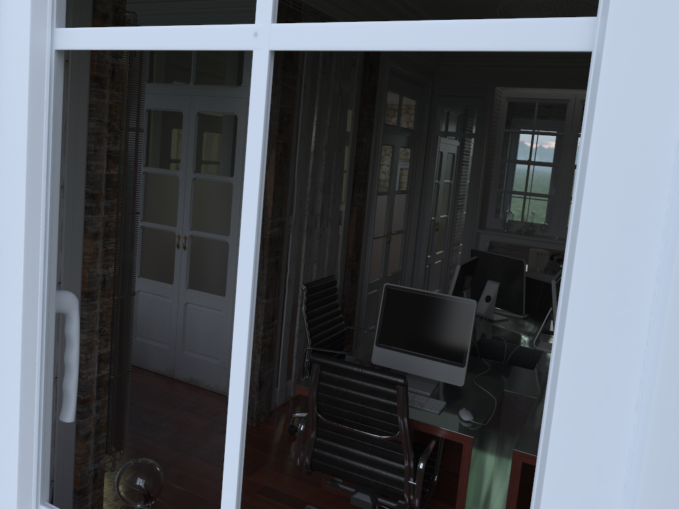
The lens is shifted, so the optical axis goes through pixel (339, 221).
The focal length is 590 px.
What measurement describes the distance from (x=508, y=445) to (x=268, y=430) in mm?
1616

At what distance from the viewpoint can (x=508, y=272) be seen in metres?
4.29

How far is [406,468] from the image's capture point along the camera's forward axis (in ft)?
7.83

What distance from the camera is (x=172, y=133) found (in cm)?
444

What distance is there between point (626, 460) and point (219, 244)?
4.07m

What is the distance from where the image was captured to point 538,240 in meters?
5.97

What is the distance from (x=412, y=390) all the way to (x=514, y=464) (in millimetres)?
639

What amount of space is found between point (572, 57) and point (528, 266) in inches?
83.5

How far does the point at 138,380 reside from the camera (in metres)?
4.50

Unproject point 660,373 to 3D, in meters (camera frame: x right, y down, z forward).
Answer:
(0.19, 0.09, 0.35)

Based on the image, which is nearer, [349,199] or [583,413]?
[583,413]

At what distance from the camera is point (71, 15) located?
2405 mm

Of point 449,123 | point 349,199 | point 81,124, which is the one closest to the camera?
point 81,124

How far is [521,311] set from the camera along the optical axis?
428 cm

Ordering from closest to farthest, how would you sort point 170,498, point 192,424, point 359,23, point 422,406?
point 359,23, point 422,406, point 170,498, point 192,424

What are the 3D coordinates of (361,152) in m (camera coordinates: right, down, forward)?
(0.18, -0.57, 4.83)

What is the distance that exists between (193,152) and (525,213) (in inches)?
140

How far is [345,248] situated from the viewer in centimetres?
488

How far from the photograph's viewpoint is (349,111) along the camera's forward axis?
1077cm

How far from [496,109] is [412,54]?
4.20 feet

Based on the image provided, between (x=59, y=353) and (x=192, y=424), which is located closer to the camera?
(x=59, y=353)

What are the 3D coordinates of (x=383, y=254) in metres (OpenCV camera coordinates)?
(0.43, 0.32, 5.70)

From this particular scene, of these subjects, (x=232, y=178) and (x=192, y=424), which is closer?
(x=192, y=424)
